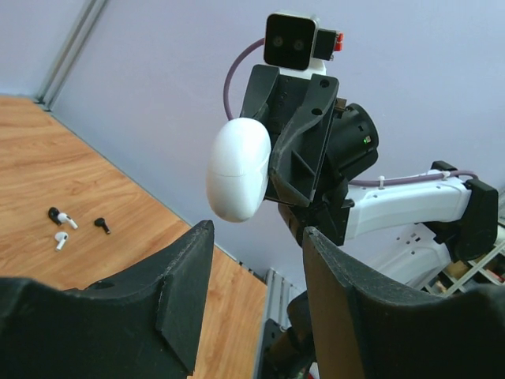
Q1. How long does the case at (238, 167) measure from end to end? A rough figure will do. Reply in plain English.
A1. around 2 in

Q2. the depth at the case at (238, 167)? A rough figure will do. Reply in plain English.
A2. Estimated at 5 in.

